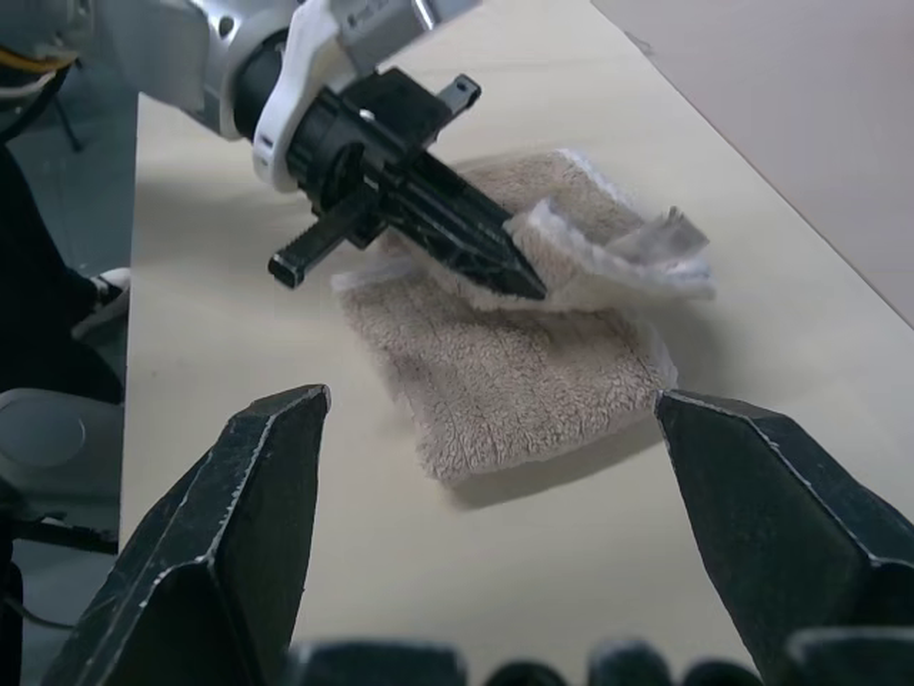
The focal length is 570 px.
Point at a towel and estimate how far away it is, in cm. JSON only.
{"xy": [506, 382], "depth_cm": 24.6}
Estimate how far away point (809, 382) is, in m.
0.26
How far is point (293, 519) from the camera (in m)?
0.08
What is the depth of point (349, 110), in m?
0.21
